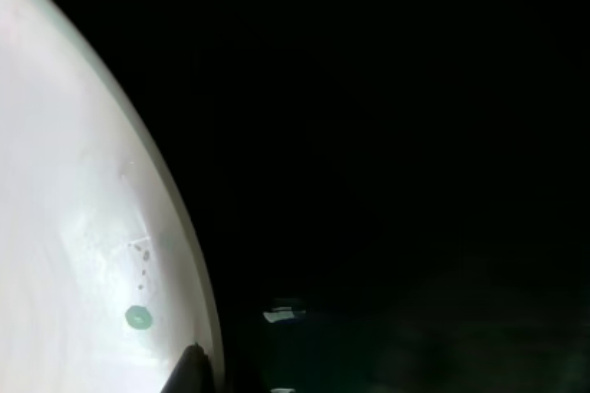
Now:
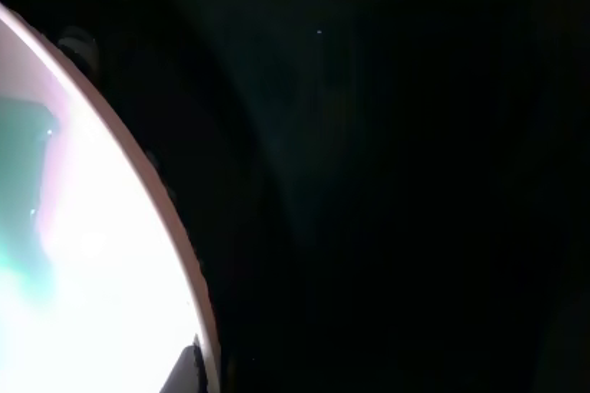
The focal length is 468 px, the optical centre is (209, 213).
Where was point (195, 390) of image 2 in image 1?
on the gripper
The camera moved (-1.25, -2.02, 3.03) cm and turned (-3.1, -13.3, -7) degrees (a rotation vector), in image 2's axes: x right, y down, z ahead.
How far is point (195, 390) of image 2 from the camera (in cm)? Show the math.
Match in image 1: it moves with the camera, so can't triangulate
Depth: about 7.3 cm
